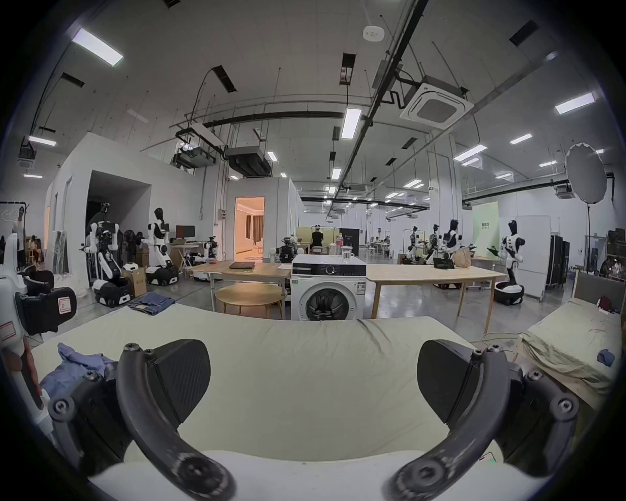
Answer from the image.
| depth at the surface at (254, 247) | 22.5 ft |
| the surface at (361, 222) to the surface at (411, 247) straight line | 8.8 ft |
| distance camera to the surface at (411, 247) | 19.3 ft |
